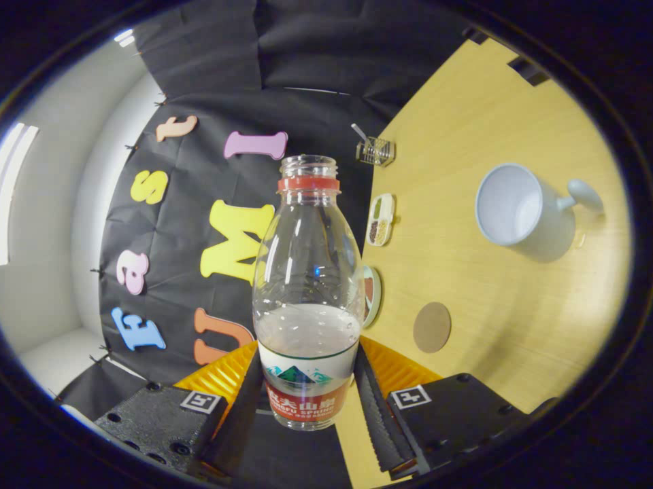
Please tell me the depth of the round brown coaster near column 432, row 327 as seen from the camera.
Approximately 0.311 metres.

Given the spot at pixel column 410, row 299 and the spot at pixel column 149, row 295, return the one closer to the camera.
The spot at pixel column 410, row 299.

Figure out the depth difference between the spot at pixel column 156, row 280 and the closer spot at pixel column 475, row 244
Approximately 0.527 metres.

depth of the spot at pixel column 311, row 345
Approximately 0.096 metres.

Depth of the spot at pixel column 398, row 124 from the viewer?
Approximately 0.578 metres.

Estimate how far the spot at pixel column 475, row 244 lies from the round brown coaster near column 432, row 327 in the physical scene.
Approximately 0.167 metres.

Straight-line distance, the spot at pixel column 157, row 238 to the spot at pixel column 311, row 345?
Approximately 1.038 metres.

